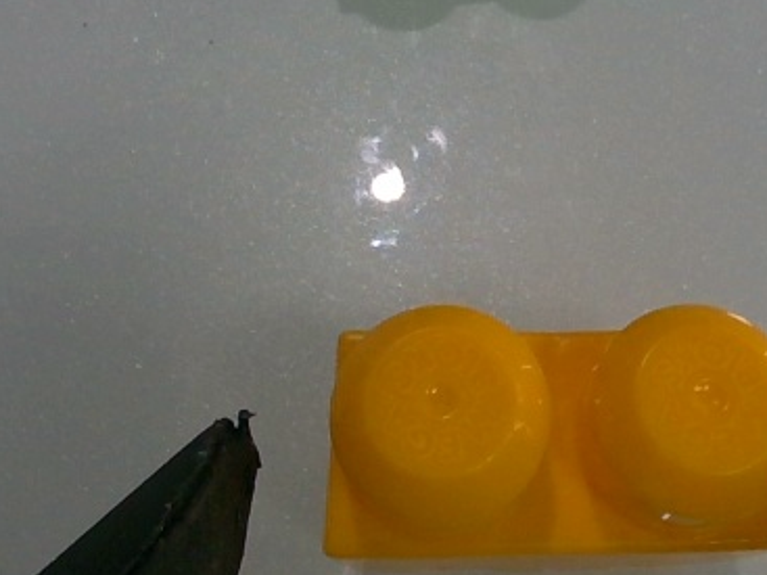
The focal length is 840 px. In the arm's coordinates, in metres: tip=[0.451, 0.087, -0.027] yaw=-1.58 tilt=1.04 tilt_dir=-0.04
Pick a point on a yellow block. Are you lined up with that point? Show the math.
Yellow block: pixel (567, 438)
Where the gripper would land, going straight down: (567, 405)
Error right in the picture ~ 0.001 m
Error up in the picture ~ -0.002 m
Picture right, in the arm's axes = (cos(yaw), sin(yaw)) = (cos(-1.58), sin(-1.58)) = (-0.009, -1.000)
Picture up, in the arm's axes = (-sin(yaw), cos(yaw)) = (1.000, -0.009)
Move = error right * picture right + error up * picture up = 0.001 * (-0.009, -1.000) + (-0.002) * (1.000, -0.009) = (-0.002, -0.001) m
New position = tip + move = (0.451, 0.087) + (-0.002, -0.001) = (0.449, 0.086) m
Distance to move = sqrt((-0.002)**2 + (-0.001)**2) = 0.002 m
Lined up (within 0.02 m)? 0.002 < 0.02, so yes
